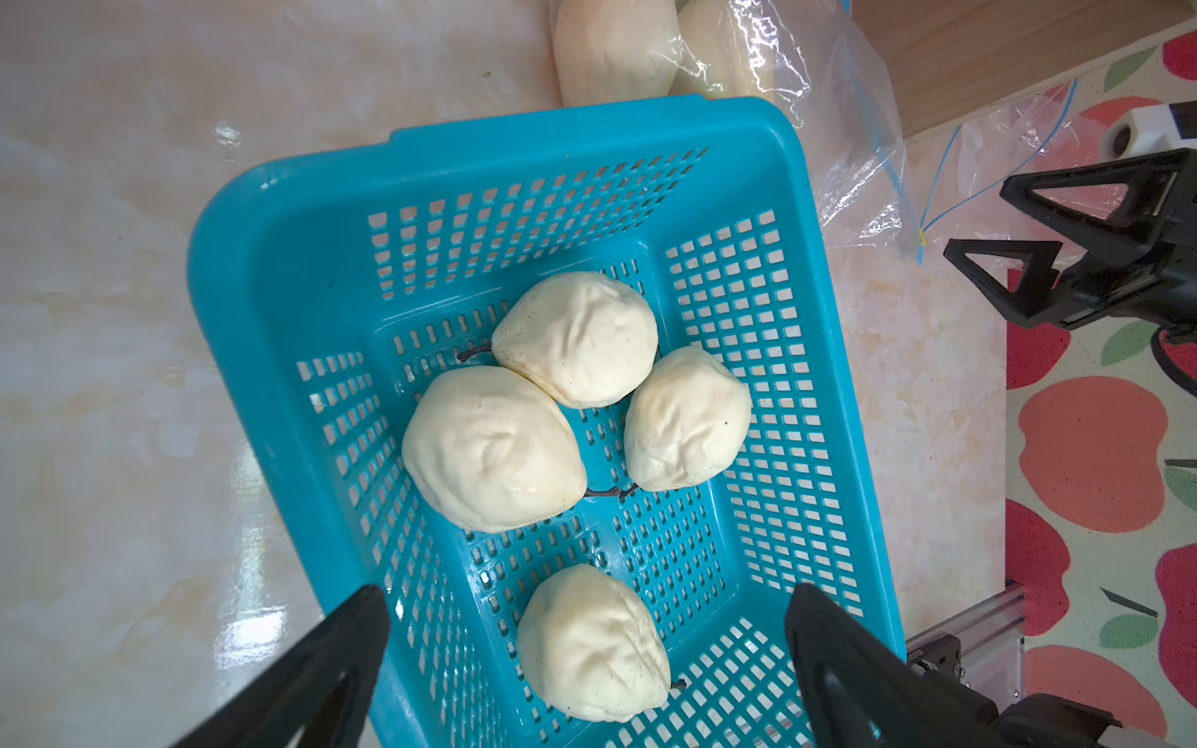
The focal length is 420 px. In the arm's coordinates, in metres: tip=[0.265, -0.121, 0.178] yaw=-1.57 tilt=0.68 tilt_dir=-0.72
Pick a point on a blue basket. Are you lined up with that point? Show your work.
Blue basket: at (368, 255)
Spot straight below the gripper: (483, 493)
Error right in the image ≈ -0.045 m
Error up in the image ≈ 0.094 m
Image right, in the arm's axes = (cos(yaw), sin(yaw)) = (cos(-1.57), sin(-1.57)) = (0.001, -1.000)
Image up, in the arm's axes = (-sin(yaw), cos(yaw)) = (1.000, 0.001)
Move = error right × image right + error up × image up = -0.045 × (0.001, -1.000) + 0.094 × (1.000, 0.001) = (0.094, 0.045) m
Target = tip + move = (0.265, -0.121) + (0.094, 0.045) = (0.359, -0.076) m
Distance to move = √(0.094² + 0.045²) = 0.104 m
Lined up (within 0.02 m)? 0.104 ≥ 0.02, so no
